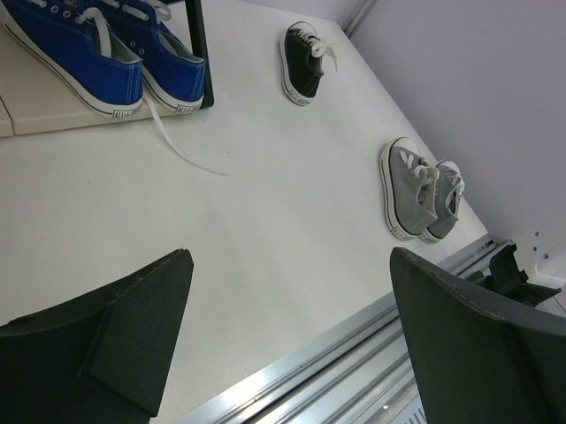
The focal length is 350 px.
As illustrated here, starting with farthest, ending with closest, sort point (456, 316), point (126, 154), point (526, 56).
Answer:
point (526, 56)
point (126, 154)
point (456, 316)

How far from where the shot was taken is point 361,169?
669 mm

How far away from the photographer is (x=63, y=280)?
1.092 ft

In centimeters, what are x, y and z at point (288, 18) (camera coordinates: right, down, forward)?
(0.3, -48.0, 85.0)

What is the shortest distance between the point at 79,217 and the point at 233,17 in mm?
564

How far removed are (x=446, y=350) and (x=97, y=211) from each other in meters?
0.387

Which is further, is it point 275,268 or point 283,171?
point 283,171

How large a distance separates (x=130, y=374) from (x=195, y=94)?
425 mm

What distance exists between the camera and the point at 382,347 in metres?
0.478

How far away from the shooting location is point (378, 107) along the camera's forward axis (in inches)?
32.86

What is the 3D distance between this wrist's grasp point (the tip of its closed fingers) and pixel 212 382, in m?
0.267

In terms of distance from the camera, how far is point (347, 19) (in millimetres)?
995

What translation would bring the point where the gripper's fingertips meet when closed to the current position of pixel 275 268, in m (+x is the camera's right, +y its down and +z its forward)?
(-0.017, 0.055, 0.310)

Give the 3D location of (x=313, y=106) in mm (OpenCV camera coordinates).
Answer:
(53, -216, 700)

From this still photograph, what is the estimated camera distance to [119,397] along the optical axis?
0.291 feet

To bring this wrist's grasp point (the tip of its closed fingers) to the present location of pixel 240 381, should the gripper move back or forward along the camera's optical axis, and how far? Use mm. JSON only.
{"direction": "forward", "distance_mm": 217}

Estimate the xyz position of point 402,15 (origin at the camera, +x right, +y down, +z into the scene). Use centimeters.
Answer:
(30.1, -51.5, 89.3)

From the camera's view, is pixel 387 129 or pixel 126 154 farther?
pixel 387 129

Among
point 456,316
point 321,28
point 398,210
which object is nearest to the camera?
point 456,316

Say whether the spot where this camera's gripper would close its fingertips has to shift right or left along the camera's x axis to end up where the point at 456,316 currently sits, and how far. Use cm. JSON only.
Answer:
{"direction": "right", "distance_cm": 4.3}

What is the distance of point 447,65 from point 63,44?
79.9cm

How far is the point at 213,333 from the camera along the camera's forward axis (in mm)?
378

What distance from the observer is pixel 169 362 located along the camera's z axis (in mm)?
125

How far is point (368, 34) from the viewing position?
98.0 cm

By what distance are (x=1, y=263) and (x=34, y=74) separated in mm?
227
